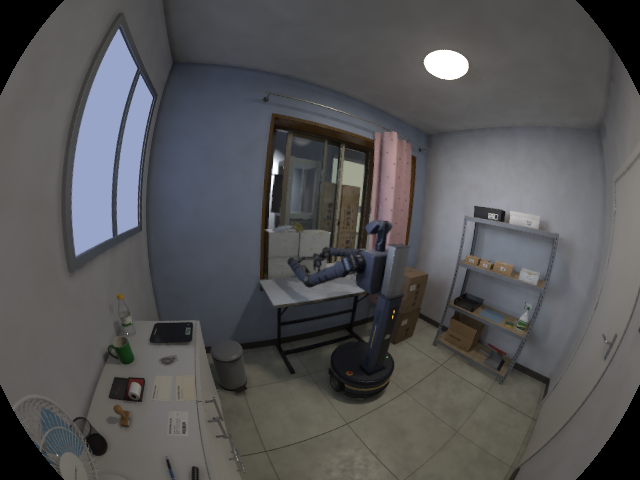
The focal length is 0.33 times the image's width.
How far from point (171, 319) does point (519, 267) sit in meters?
3.38

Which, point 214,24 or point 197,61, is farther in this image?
point 197,61

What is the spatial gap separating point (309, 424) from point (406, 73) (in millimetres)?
2728

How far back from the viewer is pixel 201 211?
4.717 feet

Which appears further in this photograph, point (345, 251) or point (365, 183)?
point (365, 183)

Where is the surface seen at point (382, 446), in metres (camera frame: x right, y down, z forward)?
(0.410, 1.354, 0.870)

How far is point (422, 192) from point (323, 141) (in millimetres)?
1515

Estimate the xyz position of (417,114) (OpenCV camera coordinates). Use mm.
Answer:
(1109, -1428, 1936)

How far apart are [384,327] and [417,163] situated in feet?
7.03

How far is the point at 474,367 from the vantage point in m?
1.52

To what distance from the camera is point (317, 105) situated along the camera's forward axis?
1.56 m

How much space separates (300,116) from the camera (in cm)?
163.9

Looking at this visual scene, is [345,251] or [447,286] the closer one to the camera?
[345,251]

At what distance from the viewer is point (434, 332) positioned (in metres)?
2.28

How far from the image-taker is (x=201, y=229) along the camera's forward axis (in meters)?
1.46

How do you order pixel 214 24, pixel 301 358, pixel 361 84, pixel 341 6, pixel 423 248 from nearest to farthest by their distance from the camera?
pixel 341 6, pixel 214 24, pixel 361 84, pixel 301 358, pixel 423 248

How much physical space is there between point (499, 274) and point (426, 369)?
3.749 feet

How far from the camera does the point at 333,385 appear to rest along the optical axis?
144.7 centimetres

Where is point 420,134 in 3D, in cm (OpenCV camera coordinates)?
(135.6, -142.3, 238.8)

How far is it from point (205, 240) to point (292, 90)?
1.49m

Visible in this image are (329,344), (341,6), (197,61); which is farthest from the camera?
(329,344)

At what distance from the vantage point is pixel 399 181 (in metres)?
2.19

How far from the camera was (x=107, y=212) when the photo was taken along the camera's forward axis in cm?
62.7
